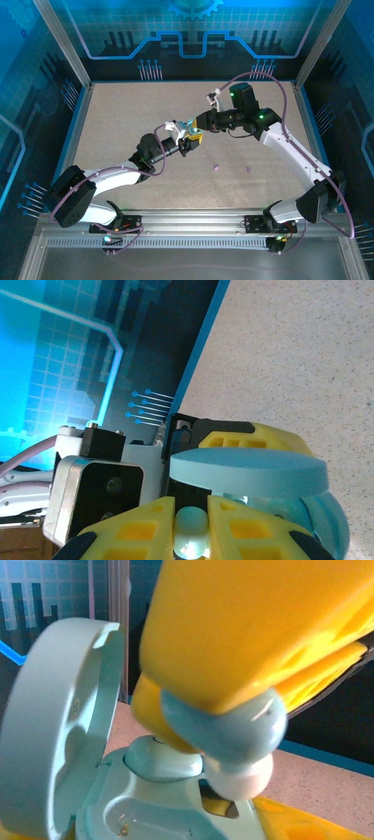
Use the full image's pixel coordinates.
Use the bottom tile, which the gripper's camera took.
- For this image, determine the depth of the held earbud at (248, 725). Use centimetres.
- It's about 4.3 centimetres away.
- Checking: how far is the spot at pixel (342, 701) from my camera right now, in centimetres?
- 61.9 centimetres or so.
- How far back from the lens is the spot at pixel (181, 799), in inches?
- Roughly 2.6 inches.
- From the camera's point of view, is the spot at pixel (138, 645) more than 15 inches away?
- Yep
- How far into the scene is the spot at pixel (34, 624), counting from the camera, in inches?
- The depth is 23.5 inches.
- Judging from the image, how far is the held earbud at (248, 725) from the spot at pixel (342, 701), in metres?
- I get 0.649 metres.
